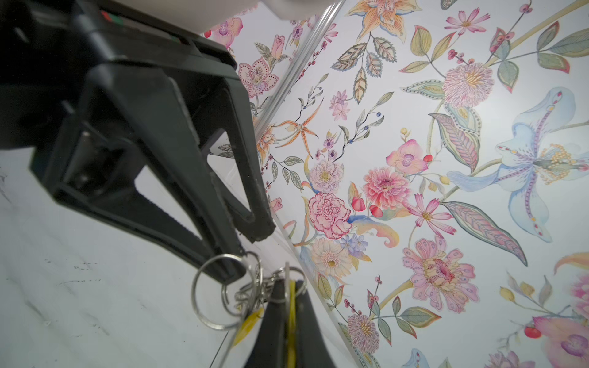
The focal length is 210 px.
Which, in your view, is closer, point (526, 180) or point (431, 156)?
point (526, 180)

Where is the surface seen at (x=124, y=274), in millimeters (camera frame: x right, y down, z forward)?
(-287, 166, 362)

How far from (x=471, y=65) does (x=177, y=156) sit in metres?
0.66

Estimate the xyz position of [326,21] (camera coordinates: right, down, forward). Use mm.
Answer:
(139, -499, 717)

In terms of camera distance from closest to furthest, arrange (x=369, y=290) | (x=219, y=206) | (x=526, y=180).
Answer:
1. (x=219, y=206)
2. (x=526, y=180)
3. (x=369, y=290)

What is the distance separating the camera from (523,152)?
0.41 m

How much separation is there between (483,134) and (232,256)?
59.8 cm

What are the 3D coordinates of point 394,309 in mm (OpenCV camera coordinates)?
(279, 329, 533)

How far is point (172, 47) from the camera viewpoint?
8.6 cm

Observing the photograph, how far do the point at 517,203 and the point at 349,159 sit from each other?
0.37 metres

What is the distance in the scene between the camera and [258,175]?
0.11 metres

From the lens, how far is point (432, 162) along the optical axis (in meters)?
0.51

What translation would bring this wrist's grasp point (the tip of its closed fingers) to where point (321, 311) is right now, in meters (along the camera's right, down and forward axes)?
(0.098, 0.309, 0.481)

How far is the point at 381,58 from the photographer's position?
0.61 metres

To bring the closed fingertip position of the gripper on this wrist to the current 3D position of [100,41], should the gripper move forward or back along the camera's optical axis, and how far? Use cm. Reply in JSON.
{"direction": "back", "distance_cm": 3.5}

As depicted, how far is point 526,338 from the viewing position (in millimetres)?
391

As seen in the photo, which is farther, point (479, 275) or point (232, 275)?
point (479, 275)

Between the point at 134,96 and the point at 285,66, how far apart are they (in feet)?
2.63

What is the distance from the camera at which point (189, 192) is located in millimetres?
73

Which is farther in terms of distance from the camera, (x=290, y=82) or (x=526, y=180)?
(x=290, y=82)

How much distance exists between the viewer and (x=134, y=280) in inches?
14.41

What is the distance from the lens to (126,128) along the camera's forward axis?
2.59 inches

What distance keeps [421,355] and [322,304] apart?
25.2 centimetres

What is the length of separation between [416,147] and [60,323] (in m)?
0.74

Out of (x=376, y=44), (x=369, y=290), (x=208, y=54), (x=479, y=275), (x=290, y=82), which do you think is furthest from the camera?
(x=290, y=82)

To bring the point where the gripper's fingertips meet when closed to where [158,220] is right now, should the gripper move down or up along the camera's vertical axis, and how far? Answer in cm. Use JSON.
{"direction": "up", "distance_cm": 3.1}

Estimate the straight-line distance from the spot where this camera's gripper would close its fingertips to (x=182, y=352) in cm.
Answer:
36.9
